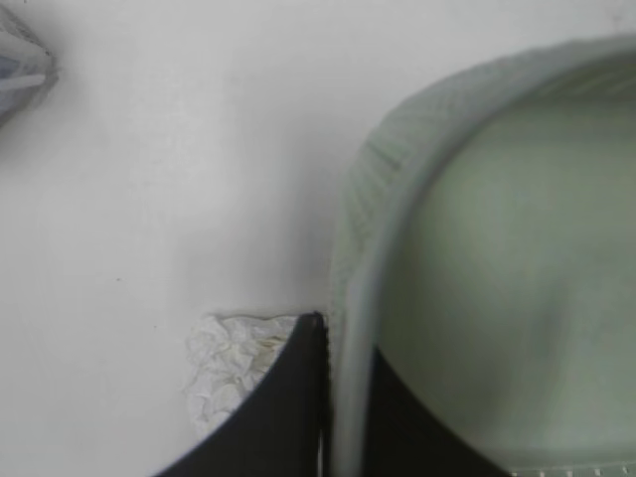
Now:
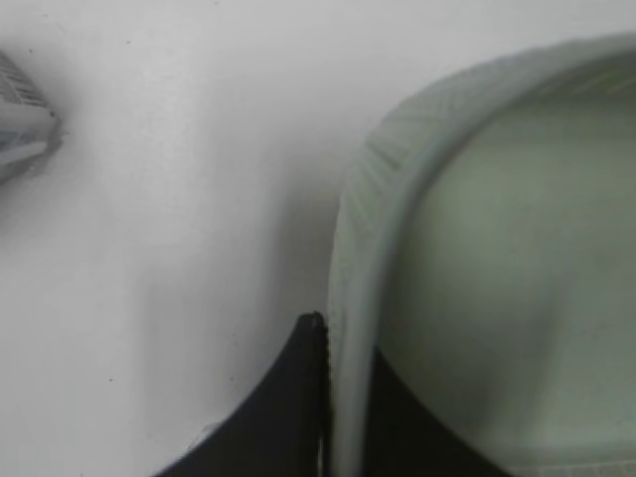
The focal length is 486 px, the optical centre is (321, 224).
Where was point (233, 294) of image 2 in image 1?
[215, 204]
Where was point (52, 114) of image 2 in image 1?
[47, 53]
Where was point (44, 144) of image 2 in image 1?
[42, 77]
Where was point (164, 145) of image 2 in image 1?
[144, 74]
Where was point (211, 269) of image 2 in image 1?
[194, 182]
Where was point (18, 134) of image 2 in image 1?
[20, 65]
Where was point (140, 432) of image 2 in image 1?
[146, 328]
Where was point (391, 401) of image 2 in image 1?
on the gripper
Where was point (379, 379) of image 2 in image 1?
on the gripper
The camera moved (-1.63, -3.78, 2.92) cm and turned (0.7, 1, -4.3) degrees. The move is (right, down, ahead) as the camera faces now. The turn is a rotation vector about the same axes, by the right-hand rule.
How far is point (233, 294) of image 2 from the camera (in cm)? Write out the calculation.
Match in image 1: (215, 204)
Lens distortion: small
Corrected for the turn = (215, 204) rotated by (-0.7, -1, 4.3) degrees = (208, 202)
Parallax in y = 202 - 294 = -92 px
Pixels from centre = 202 - 224 = -22 px
Depth = (focal length × move down - pixels from centre × move ahead) / parallax = (486 × (-3.78) - (-22) × 2.92) / (-92) = (-1837.08 - (-64.24)) / (-92) = -1772.84 / (-92) = 19.3 cm
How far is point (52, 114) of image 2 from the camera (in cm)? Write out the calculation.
Match in image 1: (47, 53)
Lens distortion: small
Corrected for the turn = (47, 53) rotated by (-0.7, -1, 4.3) degrees = (50, 38)
Parallax in y = 38 - 114 = -76 px
Pixels from centre = 38 - 224 = -186 px
Depth = (focal length × move down - pixels from centre × move ahead) / parallax = (486 × (-3.78) - (-186) × 2.92) / (-76) = (-1837.08 - (-543.12)) / (-76) = -1293.96 / (-76) = 17.0 cm
